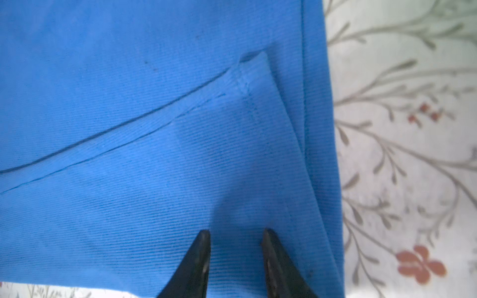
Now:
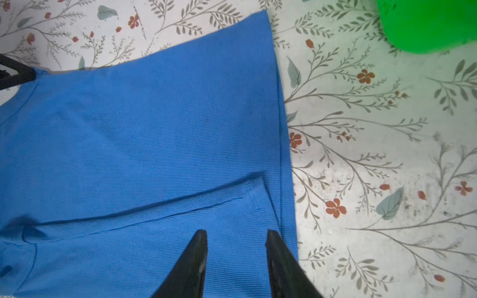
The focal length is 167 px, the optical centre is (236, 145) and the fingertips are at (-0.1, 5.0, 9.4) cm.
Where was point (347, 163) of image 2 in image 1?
[438, 171]
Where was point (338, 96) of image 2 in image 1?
[402, 28]
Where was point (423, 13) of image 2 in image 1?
out of view
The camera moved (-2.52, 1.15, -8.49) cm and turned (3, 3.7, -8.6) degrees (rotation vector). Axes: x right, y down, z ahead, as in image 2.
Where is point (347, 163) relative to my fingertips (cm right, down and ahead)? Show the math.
Same point in image 1: (438, 171)
Lens distortion: small
With the camera's turn undone = (438, 171) rotated by (-3, -3.7, 8.6) degrees = (410, 205)
Parallax in x = 410 − 347 = 63 px
Pixels from centre = 410 − 236 = 174 px
Depth = (focal length × move right − pixels from centre × move ahead) / parallax = (167 × (-2.52) − 174 × (-8.49)) / 63 = (-420.84 − (-1477.26)) / 63 = 1056.42 / 63 = 16.8 cm
Right of the camera = (x − centre x) × depth / focal length = (347 − 236) × 16.8 / 167 = 11.2 cm
Down from the camera = (y − centre y) × depth / focal length = (163 − 145) × 16.8 / 167 = 1.8 cm
Offset = (right, down, depth) − fingertips = (11.2, 1.8, 16.8) − (-0.1, 5.0, 9.4) = (11.3, -3.2, 7.4) cm
If I closed now, would that point be between the fingertips? no
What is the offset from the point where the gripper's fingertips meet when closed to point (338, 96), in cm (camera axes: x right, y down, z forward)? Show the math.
Same point in image 1: (402, 28)
Lens distortion: small
With the camera's turn undone = (402, 28) rotated by (-3, -3.7, 8.6) degrees = (391, 70)
Parallax in x = 391 − 338 = 53 px
Pixels from centre = 391 − 236 = 155 px
Depth = (focal length × move right − pixels from centre × move ahead) / parallax = (167 × (-2.52) − 155 × (-8.49)) / 53 = (-420.84 − (-1315.95)) / 53 = 895.11 / 53 = 16.9 cm
Right of the camera ≈ 10.3 cm
Down from the camera ≈ -4.6 cm
Offset = (right, down, depth) − fingertips = (10.3, -4.6, 16.9) − (-0.1, 5.0, 9.4) = (10.4, -9.6, 7.5) cm
If I closed now, would that point be between the fingertips? no
